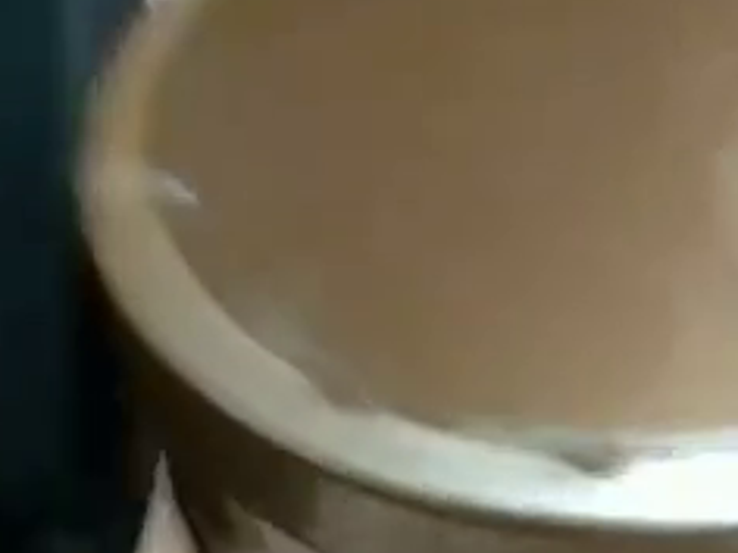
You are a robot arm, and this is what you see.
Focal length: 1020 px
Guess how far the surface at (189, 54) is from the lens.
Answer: 6.6 cm
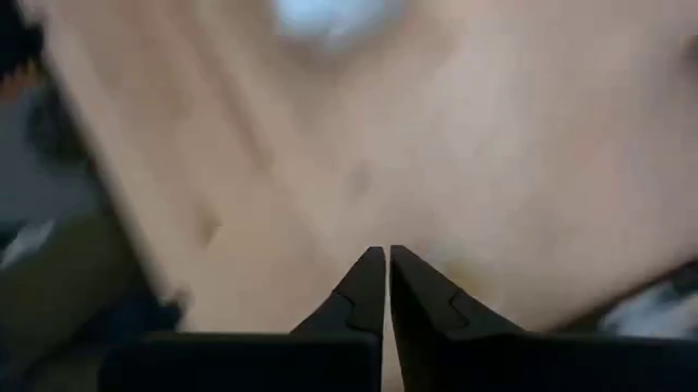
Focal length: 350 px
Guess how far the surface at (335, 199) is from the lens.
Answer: 37.7 cm
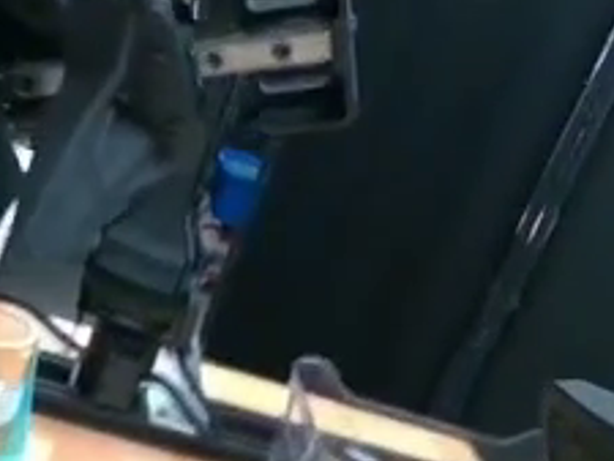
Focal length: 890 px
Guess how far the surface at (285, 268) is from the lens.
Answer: 163.6 cm
